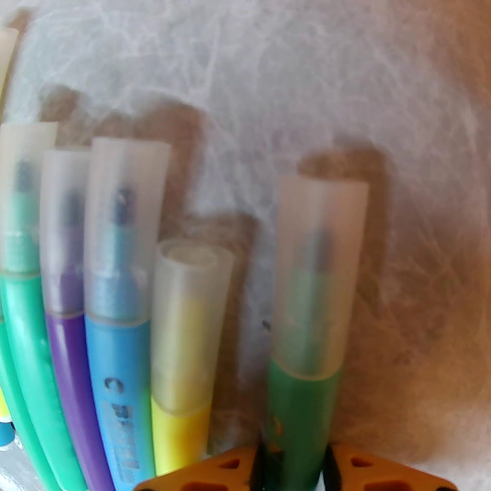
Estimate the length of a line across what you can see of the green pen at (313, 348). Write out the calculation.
Physical size: about 1.4 cm
Edge pixels: (272, 346), (345, 351)
Size in pixels = sqrt((345 - 272)^2 + (351 - 346)^2) = 73 px
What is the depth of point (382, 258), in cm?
6.8
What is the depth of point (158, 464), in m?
0.080
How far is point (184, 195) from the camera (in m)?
0.067
